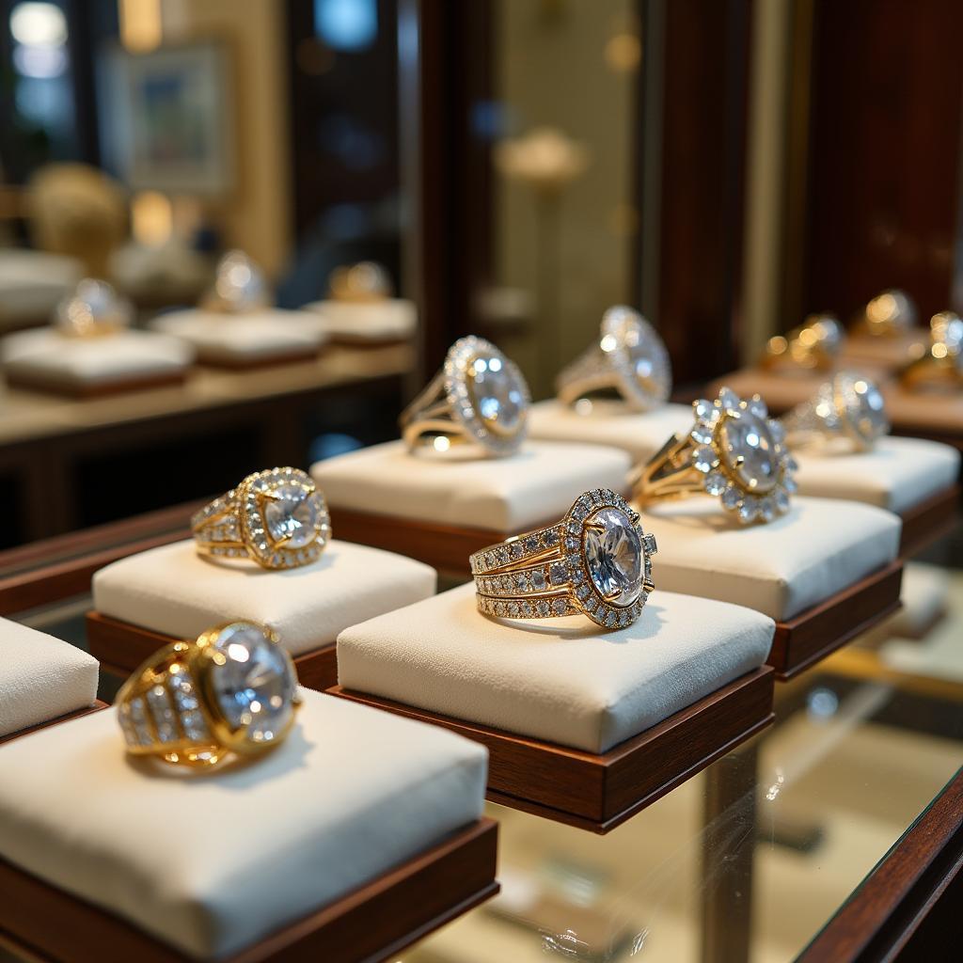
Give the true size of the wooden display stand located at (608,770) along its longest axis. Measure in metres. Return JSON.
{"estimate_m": 0.062}

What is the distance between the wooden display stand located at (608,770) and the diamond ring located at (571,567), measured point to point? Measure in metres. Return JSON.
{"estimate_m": 0.034}

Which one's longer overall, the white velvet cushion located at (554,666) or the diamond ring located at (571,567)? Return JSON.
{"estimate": "white velvet cushion"}

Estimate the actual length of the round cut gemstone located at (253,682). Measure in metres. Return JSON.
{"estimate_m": 0.015}

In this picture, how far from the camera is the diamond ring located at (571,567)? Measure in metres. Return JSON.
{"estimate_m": 0.290}

